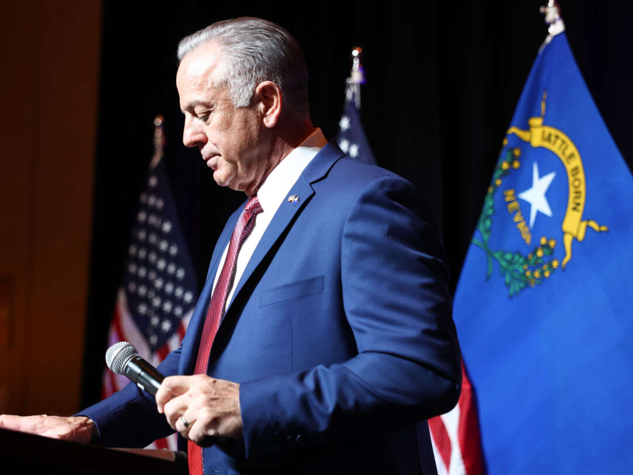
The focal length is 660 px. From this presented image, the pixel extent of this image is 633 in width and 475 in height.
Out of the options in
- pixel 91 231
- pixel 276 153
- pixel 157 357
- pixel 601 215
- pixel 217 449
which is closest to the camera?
pixel 217 449

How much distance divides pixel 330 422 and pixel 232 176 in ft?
2.27

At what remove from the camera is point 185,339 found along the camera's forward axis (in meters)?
1.34

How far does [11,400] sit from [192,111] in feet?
13.3

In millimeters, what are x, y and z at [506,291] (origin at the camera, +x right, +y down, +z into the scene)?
(734, 207, 2540)

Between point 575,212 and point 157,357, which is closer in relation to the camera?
point 575,212

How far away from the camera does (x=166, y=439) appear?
3.79m

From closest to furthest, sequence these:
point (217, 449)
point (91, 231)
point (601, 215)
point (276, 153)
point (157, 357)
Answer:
point (217, 449) < point (276, 153) < point (601, 215) < point (157, 357) < point (91, 231)

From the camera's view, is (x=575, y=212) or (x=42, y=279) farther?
(x=42, y=279)

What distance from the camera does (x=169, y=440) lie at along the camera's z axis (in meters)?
3.79

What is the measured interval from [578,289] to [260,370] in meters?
1.56

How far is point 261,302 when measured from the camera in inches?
45.9

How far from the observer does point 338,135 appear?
3390mm

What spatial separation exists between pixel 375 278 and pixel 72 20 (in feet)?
16.0

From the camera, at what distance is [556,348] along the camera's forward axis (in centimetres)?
234

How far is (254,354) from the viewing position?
45.0 inches

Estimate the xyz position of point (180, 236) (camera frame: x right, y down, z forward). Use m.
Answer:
(-0.84, 0.00, 4.11)

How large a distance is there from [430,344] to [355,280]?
162 mm

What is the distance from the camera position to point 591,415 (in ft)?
7.18

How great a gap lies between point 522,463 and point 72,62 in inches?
173

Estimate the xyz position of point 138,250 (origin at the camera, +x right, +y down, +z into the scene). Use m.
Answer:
(-1.15, 0.08, 4.28)

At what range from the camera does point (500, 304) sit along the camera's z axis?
8.38ft

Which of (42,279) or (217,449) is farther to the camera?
(42,279)
